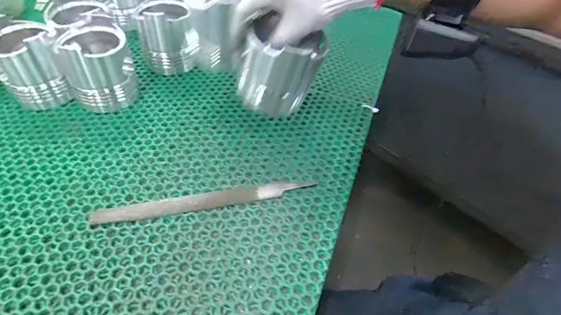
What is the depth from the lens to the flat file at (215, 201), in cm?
34.8
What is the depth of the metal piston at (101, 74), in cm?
44.0
